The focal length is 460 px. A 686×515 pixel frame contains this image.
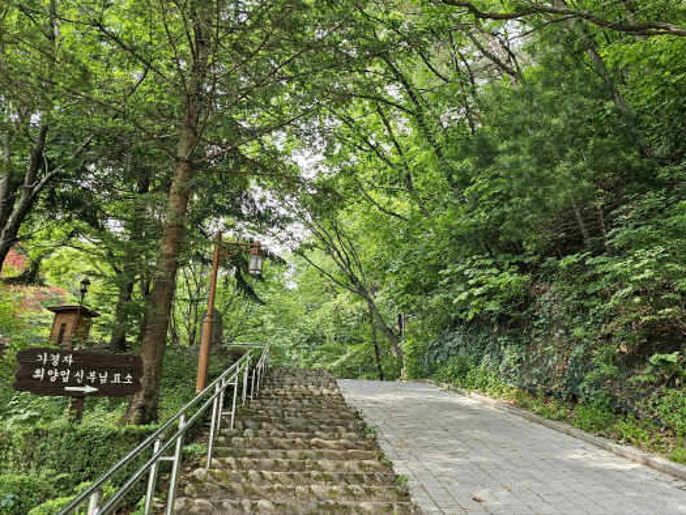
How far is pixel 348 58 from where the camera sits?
7520 millimetres

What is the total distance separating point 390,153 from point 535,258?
367 inches

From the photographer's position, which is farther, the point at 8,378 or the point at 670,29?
the point at 8,378

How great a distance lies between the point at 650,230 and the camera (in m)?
6.26

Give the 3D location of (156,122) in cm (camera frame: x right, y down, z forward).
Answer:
(-330, -242, 849)

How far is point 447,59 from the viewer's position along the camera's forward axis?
14577 mm

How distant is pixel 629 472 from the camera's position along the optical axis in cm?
519

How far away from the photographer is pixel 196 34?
7.66 m

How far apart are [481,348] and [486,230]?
3.37 meters

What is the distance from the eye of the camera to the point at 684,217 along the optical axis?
5818mm

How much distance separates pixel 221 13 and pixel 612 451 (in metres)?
8.43

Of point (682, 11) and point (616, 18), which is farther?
point (616, 18)

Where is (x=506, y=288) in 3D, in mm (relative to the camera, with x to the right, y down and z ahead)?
(3776, 705, 10185)

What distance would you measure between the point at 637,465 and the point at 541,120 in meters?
5.64

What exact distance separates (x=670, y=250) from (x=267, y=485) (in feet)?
19.5

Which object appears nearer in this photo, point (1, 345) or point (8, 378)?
point (8, 378)

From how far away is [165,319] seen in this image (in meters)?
7.68

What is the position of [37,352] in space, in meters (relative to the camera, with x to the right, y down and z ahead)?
(-3.86, 1.21, 6.18)

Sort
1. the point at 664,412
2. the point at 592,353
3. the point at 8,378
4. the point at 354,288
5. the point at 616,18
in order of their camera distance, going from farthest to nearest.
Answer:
the point at 354,288, the point at 8,378, the point at 616,18, the point at 592,353, the point at 664,412

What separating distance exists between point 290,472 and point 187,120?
19.1 ft

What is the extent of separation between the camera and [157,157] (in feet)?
32.3

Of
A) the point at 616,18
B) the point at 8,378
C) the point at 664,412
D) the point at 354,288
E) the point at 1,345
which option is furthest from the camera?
the point at 354,288

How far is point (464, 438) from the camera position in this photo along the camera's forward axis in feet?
23.1
